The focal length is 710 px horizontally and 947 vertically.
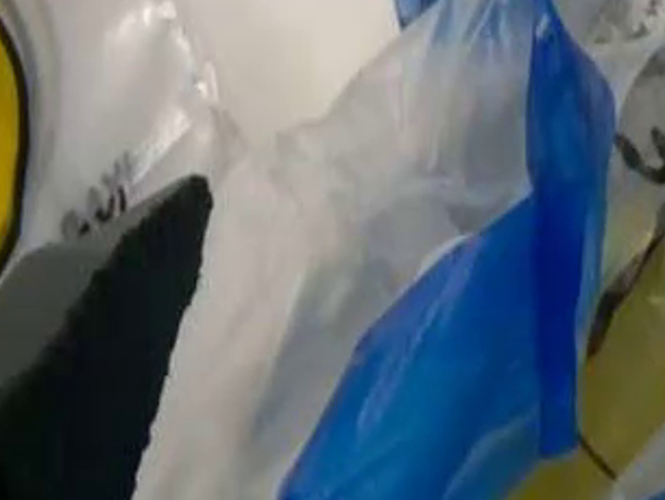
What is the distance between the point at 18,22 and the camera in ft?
1.160

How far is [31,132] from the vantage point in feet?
1.179

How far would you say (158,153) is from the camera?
0.421 metres

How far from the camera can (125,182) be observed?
403 mm

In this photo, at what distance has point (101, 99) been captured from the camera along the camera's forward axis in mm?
392

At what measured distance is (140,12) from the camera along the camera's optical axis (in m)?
0.415

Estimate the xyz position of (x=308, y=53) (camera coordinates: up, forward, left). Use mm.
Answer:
(125, 606, 17)

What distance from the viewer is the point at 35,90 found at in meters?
0.361

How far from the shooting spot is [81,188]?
0.382 meters

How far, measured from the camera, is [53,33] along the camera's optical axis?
370 millimetres
